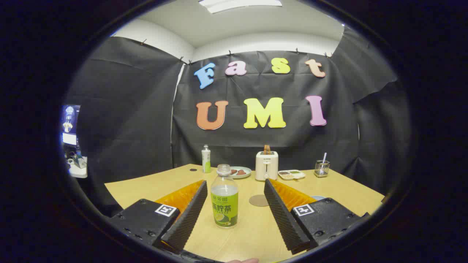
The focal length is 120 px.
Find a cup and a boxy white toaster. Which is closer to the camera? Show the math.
Cup: pixel (317, 197), depth ≈ 29.3 cm
Boxy white toaster: pixel (267, 166), depth ≈ 58.2 cm
Comparison: 29.3 < 58.2
Closer: cup
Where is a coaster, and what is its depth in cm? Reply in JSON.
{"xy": [259, 199], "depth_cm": 36.2}
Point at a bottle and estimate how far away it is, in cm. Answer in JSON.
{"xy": [224, 199], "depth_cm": 19.3}
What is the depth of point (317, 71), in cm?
81.3
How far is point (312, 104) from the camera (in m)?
0.829
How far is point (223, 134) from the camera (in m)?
0.969
